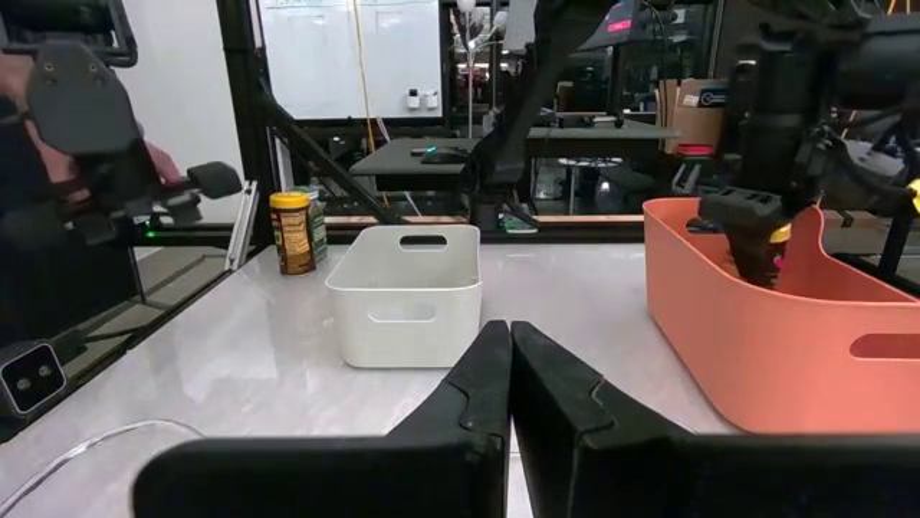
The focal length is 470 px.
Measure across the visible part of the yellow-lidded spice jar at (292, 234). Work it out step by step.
True size ≈ 11.6 cm
Endpoints: (289, 193), (296, 274)
Apparent size = √((296 - 289)² + (274 - 193)²) = 81 px
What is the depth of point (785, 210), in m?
0.398
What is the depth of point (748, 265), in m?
0.427
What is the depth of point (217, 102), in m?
2.123
